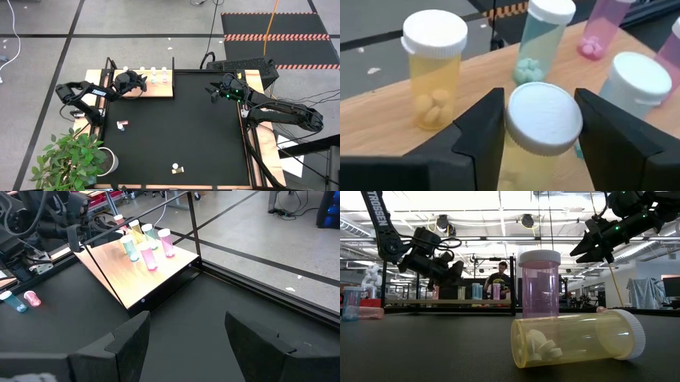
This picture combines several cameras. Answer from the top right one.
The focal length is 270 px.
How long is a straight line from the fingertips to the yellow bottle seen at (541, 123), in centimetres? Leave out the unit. 2.2
